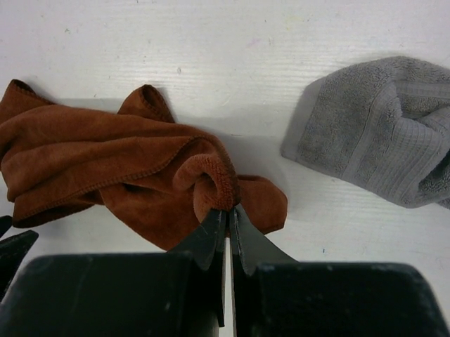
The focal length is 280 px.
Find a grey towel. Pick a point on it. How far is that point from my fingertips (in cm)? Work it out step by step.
Where the fingertips would meet: pixel (228, 206), depth ≈ 14.9 cm
Grey towel: pixel (383, 137), depth ≈ 20.7 cm
Forward = object depth − fingertip depth = 20.7 − 14.9 = 5.8 cm
Right of the fingertips ≈ 11.7 cm
Down from the fingertips ≈ -4.5 cm
Straight-line distance = √(forward² + right² + down²) = √(5.8² + 11.7² + (-4.5)²) = 13.8 cm
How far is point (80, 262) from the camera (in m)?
0.033
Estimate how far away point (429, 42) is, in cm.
21.1
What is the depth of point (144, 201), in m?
0.280
